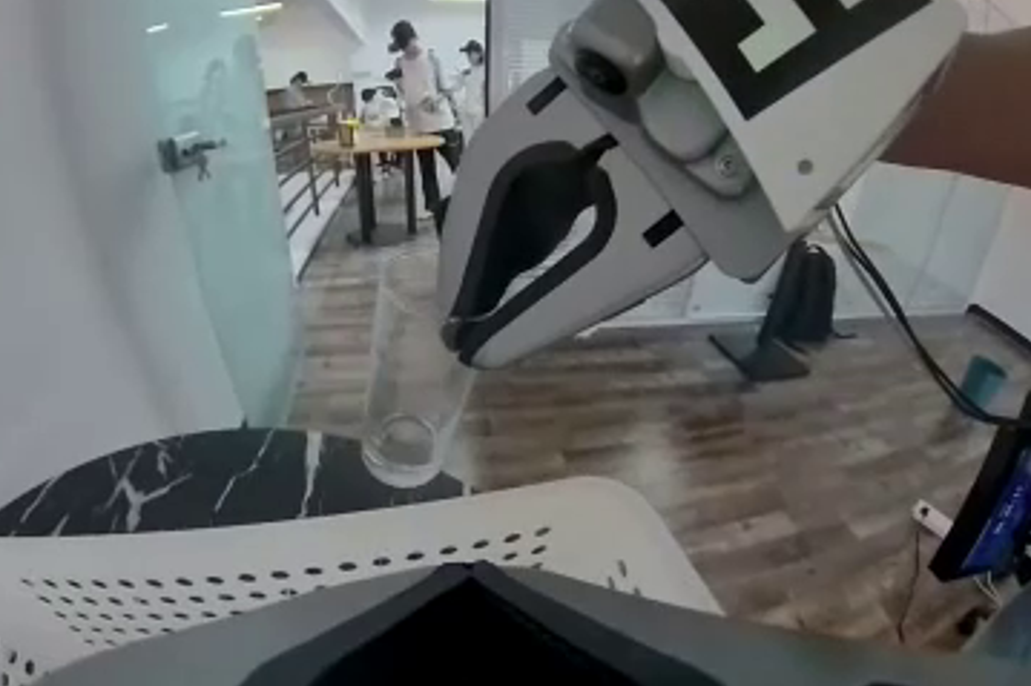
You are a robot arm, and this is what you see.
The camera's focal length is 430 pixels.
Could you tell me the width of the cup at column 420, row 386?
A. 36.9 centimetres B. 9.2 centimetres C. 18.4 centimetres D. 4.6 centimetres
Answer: D
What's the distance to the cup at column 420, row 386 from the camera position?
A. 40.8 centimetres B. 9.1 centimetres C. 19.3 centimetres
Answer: C
